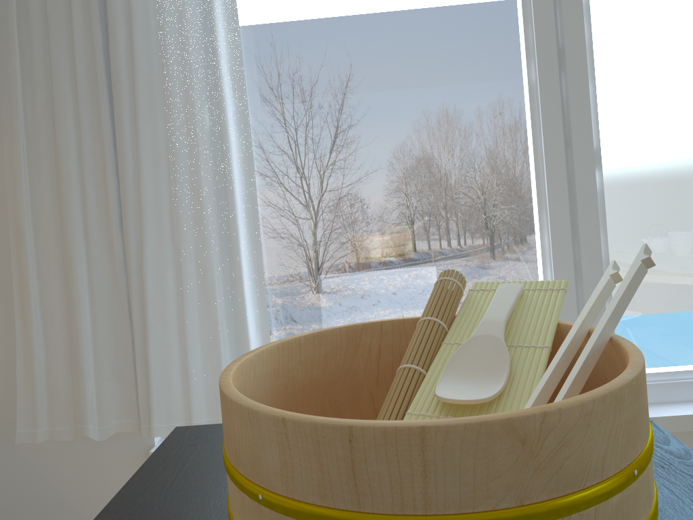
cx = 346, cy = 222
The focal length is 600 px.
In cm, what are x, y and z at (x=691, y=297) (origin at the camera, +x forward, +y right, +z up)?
(189, 109, -24)

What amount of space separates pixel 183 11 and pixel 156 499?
4.86ft

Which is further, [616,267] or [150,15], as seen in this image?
[150,15]

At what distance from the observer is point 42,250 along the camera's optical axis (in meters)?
1.81

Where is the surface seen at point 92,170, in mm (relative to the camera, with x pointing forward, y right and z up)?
(1791, -760, 153)

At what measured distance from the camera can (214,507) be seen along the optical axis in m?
0.58

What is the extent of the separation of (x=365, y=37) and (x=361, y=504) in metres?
1.71

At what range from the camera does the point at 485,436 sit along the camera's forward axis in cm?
38

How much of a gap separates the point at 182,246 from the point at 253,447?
54.0 inches

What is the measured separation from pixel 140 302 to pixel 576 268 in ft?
4.44

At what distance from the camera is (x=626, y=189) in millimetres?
1893

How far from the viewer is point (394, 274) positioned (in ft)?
6.32

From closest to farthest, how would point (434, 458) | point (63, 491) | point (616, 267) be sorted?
point (434, 458) → point (616, 267) → point (63, 491)

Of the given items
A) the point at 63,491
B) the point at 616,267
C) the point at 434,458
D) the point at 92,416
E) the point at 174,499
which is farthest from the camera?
the point at 63,491

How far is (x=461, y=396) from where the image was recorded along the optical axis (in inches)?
21.5

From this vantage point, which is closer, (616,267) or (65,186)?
(616,267)

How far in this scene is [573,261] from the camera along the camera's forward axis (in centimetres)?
192

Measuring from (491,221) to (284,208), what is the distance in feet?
2.18

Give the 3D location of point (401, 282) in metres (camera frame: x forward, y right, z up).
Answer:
(1.93, 0.18, -0.19)

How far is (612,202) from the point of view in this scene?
1894 mm

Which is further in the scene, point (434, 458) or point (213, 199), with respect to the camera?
point (213, 199)

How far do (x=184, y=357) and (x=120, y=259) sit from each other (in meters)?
0.35

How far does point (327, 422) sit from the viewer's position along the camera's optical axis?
396 mm
